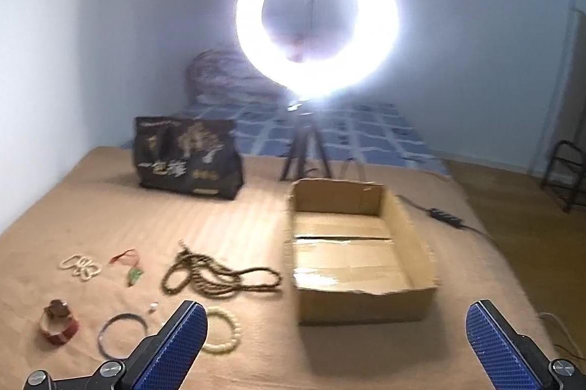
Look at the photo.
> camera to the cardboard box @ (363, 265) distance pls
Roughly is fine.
approximately 44 centimetres
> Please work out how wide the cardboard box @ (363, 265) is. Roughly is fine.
approximately 19 centimetres
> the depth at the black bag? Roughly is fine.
approximately 53 centimetres
